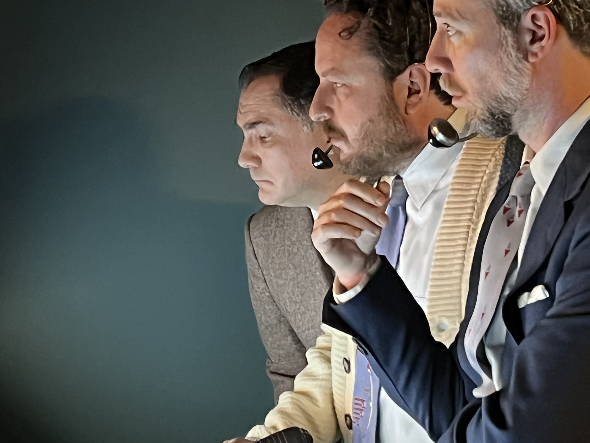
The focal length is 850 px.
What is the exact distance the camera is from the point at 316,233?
3.45ft

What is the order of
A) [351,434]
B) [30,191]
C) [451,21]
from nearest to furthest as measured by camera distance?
[451,21], [351,434], [30,191]

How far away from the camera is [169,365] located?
1.79 meters

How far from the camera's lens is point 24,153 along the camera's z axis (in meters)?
1.66

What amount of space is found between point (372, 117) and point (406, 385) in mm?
564

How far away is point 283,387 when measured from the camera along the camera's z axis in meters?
1.73

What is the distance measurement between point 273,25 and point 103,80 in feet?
1.21

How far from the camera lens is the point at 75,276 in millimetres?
1710

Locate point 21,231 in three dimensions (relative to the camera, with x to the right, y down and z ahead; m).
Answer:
(-0.55, 0.02, 1.67)

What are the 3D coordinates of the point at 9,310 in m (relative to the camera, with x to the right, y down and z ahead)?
(-0.57, 0.18, 1.67)

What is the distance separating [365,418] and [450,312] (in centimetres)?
26

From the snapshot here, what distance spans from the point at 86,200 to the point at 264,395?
572 millimetres

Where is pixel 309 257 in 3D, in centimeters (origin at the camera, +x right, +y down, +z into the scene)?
(3, 7, 168)

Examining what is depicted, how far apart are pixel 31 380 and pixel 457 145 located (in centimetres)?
99

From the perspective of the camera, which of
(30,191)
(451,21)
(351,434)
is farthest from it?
(30,191)

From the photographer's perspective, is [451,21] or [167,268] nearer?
[451,21]

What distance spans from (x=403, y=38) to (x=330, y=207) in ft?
1.64

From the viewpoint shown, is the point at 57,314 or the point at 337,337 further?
the point at 57,314

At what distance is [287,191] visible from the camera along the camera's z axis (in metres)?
1.69

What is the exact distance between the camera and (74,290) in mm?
1713

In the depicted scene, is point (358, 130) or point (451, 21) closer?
point (451, 21)

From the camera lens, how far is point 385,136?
4.70 feet

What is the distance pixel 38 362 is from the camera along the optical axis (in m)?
1.70
